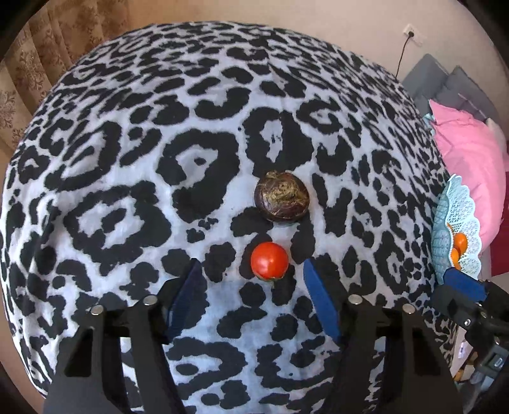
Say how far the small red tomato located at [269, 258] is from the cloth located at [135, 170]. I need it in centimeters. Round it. ~13 centimeters
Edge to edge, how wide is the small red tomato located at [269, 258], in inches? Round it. ~1 inch
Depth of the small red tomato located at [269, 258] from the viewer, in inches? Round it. ~5 inches
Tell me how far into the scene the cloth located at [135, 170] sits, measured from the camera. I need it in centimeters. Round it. ~14 centimeters
